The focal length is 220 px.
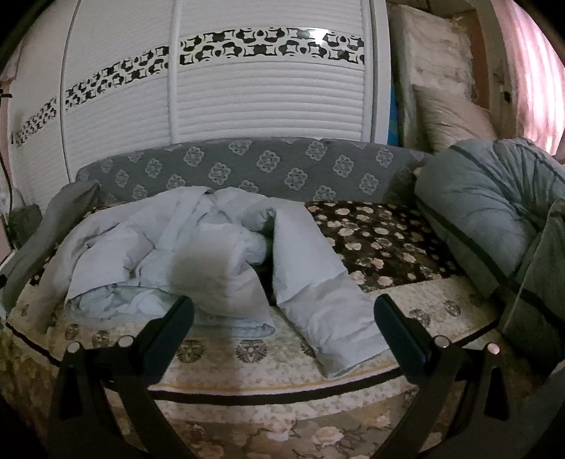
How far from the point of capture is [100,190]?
27.79 inches

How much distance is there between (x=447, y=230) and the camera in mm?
453

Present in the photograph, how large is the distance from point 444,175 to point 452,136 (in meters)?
0.427

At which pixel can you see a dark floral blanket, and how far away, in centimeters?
(381, 240), 54.7 centimeters

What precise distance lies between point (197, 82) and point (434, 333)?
3.604 ft

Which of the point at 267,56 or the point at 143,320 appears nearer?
the point at 143,320

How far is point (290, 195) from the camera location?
2.596 ft

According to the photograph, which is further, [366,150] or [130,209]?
[366,150]

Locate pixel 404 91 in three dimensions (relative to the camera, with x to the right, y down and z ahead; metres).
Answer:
(0.592, -0.657, 0.726)

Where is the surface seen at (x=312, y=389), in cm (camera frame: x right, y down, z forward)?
(4.5, 20.6, 22.3)

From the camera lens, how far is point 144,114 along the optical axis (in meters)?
0.743

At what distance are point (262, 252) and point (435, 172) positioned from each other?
55.7 cm

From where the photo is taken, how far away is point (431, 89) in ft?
2.072

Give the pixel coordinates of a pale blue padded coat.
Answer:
[184, 254]

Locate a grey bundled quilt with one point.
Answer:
(487, 205)

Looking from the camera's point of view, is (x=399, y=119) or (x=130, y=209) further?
(x=399, y=119)

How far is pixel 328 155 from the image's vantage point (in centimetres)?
70.8

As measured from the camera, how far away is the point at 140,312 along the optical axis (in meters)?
0.296

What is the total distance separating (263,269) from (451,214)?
1.645ft

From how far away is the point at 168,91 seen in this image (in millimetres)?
704
